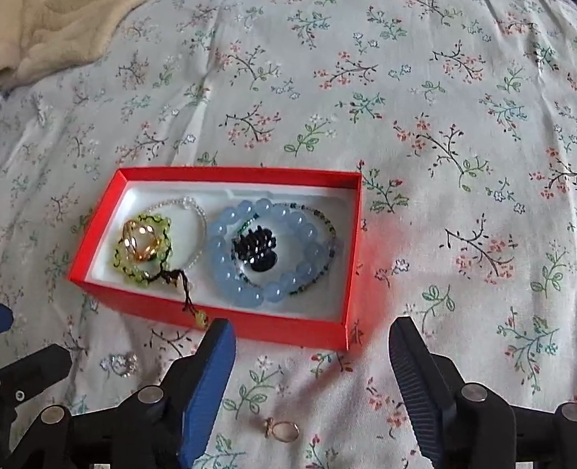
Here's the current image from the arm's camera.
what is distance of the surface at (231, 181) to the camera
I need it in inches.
9
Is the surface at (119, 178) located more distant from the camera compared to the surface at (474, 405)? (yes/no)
Yes.
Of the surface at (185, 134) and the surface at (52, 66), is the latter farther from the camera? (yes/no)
Yes.
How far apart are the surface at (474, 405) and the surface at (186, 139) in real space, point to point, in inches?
12
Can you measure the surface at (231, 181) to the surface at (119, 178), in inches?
4
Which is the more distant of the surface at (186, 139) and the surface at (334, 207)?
surface at (186, 139)
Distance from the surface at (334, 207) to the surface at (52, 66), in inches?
22
